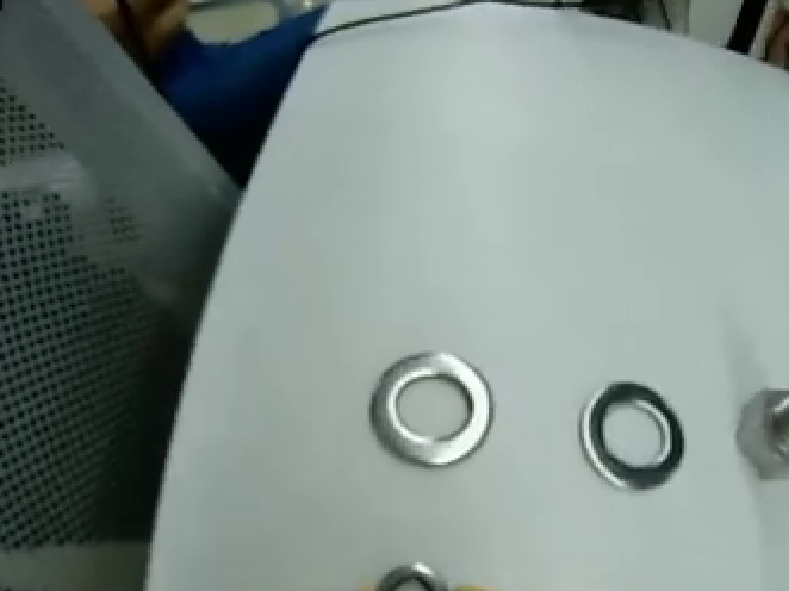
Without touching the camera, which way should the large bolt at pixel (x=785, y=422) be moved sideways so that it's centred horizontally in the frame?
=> Left
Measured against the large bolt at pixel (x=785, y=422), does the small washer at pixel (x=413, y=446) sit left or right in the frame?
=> Left
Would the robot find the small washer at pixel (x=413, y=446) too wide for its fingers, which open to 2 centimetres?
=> Yes
